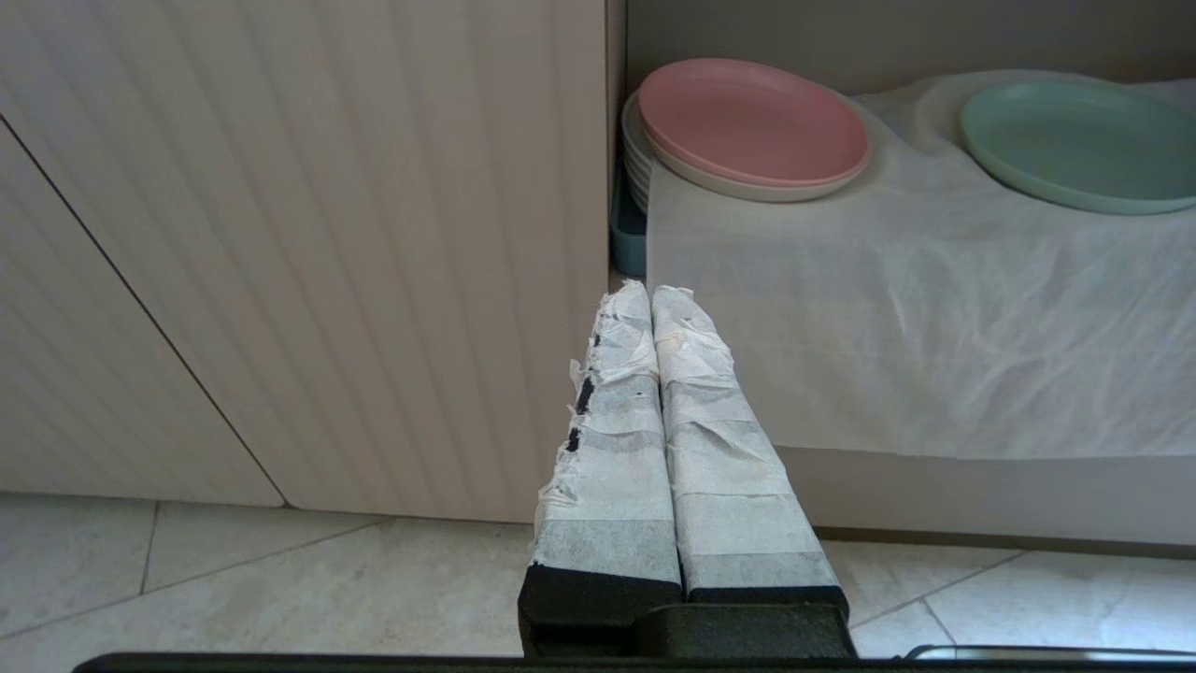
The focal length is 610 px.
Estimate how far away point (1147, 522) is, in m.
0.696
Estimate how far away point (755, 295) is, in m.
0.485
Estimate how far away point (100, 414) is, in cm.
64.8
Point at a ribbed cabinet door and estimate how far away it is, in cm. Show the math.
Location: (309, 243)
Opposite edges: (113, 260), (605, 260)
Size in pixels = 605 - 113 = 492 px
Actual size ~ 39.0 cm
Depth = focal length * actual size / size in pixels = 610 * 39.0 / 492 = 48.4 cm
